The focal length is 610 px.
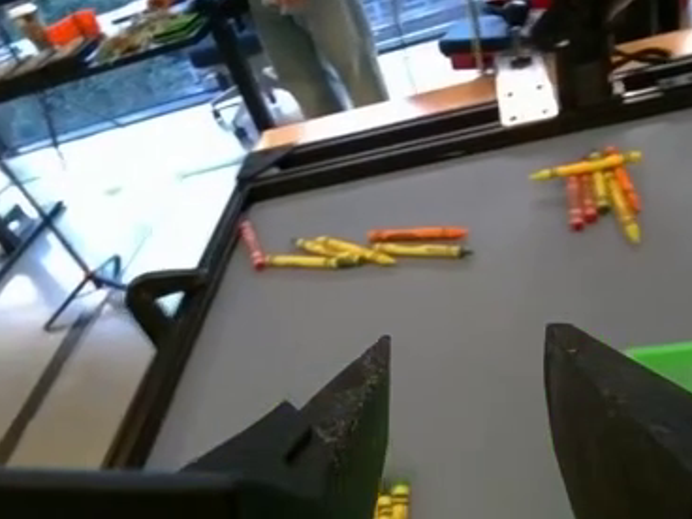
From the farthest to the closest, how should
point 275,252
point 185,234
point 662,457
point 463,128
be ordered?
point 185,234 > point 463,128 > point 275,252 > point 662,457

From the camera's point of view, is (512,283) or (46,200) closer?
(512,283)

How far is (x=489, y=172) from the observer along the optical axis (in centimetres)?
56.0

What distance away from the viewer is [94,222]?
2844 mm

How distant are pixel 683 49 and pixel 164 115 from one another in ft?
11.049

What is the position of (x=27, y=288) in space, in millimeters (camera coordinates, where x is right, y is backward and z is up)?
(-1270, -2545, -115)

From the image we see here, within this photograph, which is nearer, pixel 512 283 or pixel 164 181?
pixel 512 283

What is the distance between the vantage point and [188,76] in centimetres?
344.8

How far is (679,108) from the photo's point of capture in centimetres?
53.5

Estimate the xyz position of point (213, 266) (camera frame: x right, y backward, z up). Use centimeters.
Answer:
(-12.0, -57.3, -0.6)

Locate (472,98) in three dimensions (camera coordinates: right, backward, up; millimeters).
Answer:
(143, -671, 181)

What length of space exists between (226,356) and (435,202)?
0.745ft

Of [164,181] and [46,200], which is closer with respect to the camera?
[164,181]

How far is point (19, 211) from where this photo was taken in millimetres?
2964

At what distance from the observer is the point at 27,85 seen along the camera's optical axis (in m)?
1.887

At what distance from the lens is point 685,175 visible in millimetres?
466

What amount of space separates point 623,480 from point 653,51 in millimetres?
655

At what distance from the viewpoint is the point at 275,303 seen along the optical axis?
0.516 metres

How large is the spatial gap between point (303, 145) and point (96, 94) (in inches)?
127.00

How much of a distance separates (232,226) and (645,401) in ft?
1.871

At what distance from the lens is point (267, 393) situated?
1.442ft

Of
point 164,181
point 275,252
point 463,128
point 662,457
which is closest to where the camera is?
point 662,457

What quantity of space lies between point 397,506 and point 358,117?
504 millimetres
